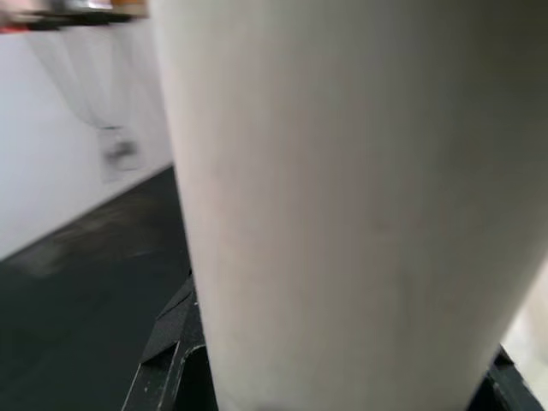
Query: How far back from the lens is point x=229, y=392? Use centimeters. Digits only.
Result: 6.2
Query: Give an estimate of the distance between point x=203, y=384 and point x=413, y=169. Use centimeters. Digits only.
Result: 5.3
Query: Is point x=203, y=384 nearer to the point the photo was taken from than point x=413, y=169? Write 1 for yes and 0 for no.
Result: 0
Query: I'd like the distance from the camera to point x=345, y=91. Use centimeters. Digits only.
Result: 3.9
